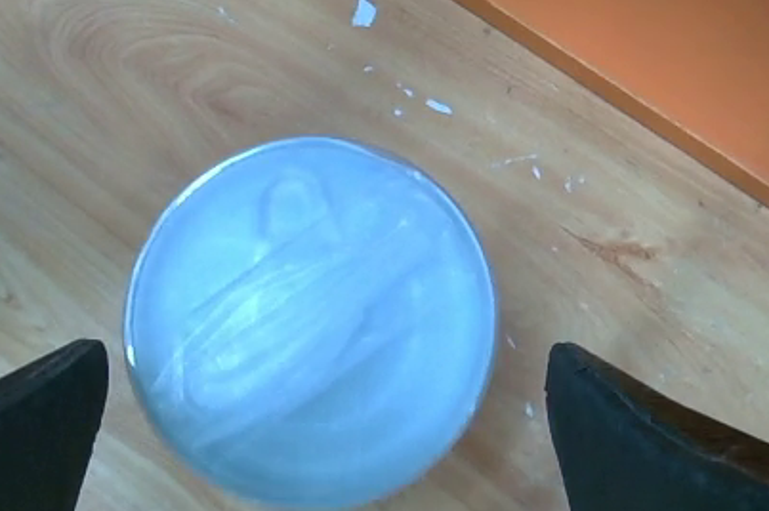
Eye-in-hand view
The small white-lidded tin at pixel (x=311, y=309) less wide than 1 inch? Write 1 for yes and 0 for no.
0
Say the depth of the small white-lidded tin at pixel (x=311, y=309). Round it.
15 centimeters
